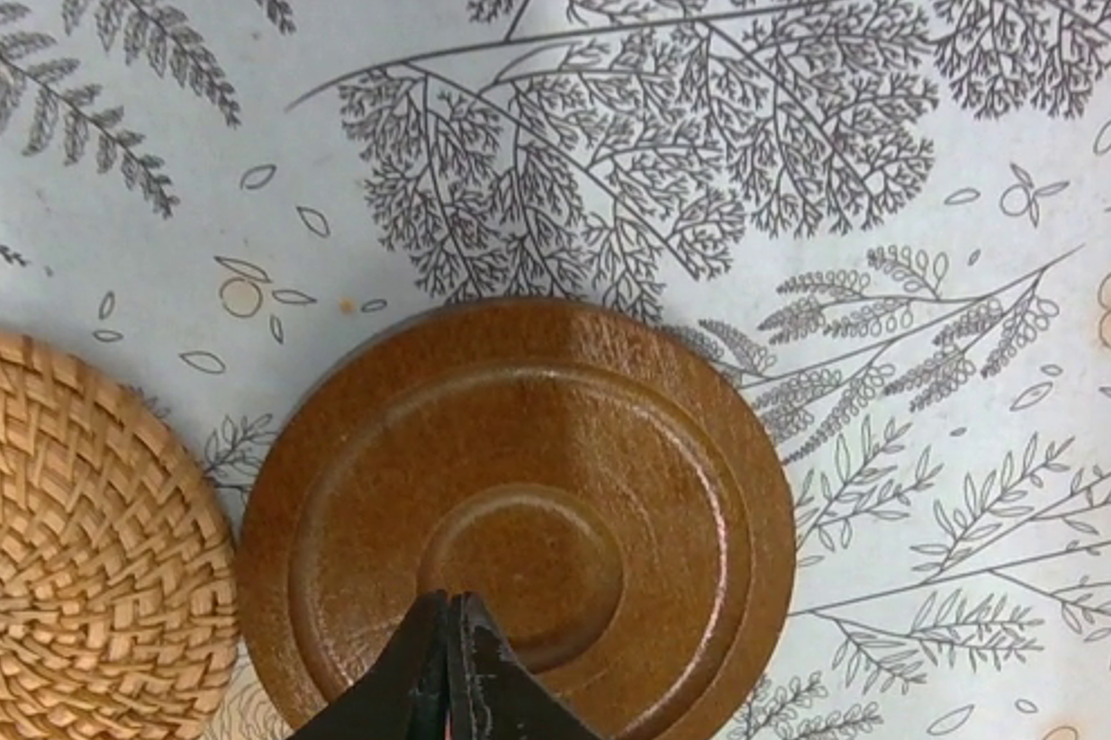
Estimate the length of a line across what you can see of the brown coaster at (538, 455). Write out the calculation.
True size: about 10.5 cm
Edges: (253, 498), (791, 543)
Size in pixels = sqrt((791 - 253)^2 + (543 - 498)^2) = 540 px
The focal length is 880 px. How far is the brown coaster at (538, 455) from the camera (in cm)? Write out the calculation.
Distance = focal length * true size / size in pixels = 880 * 10.5 / 540 = 17.1 cm
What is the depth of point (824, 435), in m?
0.178
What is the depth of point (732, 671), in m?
0.181
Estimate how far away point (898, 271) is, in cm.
16.9
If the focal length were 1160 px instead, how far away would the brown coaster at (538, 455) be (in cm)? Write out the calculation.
Distance = focal length * true size / size in pixels = 1160 * 10.5 / 540 = 22.6 cm
